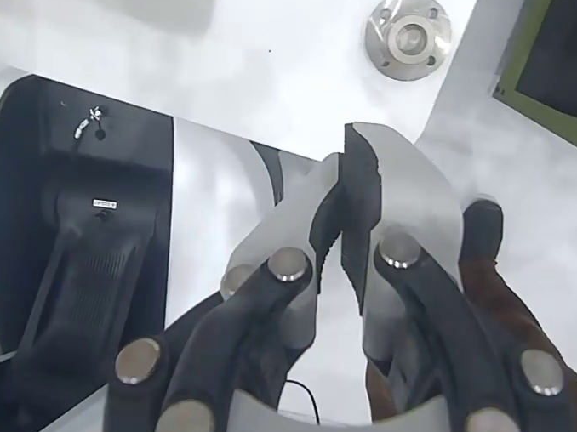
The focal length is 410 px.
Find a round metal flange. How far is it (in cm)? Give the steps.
Pixel: (408, 32)
Endpoints: (364, 36), (450, 36)
Apparent size = 450 − 364 = 86 px
Physical size ≈ 5.7 cm
Depth = focal length × physical size ÷ apparent size = 410 × 5.7 ÷ 86 = 27.2 cm
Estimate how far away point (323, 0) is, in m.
0.264
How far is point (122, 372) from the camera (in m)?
0.069
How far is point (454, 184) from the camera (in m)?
0.997
